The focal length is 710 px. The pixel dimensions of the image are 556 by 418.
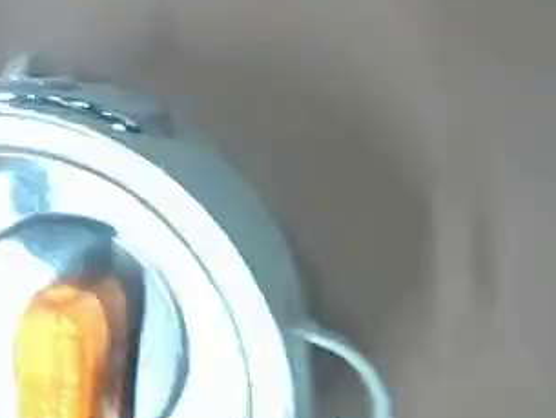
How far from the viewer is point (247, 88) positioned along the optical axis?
15.02 inches

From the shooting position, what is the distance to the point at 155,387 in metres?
0.35

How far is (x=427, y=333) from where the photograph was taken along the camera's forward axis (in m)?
0.39

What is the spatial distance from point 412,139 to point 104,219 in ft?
0.55

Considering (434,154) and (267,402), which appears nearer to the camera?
(267,402)

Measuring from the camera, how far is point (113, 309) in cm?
33.8

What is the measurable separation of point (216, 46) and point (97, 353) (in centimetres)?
17.3

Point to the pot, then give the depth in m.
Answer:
(274,349), 0.254 m

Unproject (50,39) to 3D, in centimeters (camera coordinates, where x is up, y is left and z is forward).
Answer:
(9.5, 12.8, 38.1)

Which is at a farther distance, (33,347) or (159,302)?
(159,302)

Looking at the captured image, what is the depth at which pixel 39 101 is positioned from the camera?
0.26 m

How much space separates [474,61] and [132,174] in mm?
211

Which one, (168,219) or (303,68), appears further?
(303,68)

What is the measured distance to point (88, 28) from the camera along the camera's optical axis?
38.0 centimetres

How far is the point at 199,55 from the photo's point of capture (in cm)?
38.0

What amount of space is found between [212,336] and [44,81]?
6.71 inches

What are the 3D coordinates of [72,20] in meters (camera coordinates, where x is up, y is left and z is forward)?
(0.105, 0.115, 0.380)

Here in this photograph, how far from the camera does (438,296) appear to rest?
39.1cm
